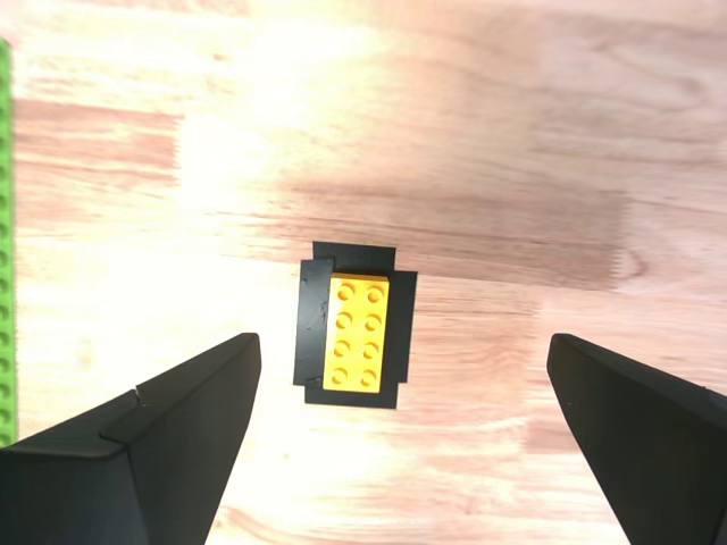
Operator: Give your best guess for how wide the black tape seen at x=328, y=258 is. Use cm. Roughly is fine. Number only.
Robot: 7
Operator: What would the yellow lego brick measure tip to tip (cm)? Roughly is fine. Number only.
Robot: 7
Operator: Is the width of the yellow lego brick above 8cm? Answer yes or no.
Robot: no
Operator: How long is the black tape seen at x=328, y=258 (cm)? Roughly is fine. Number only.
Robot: 10
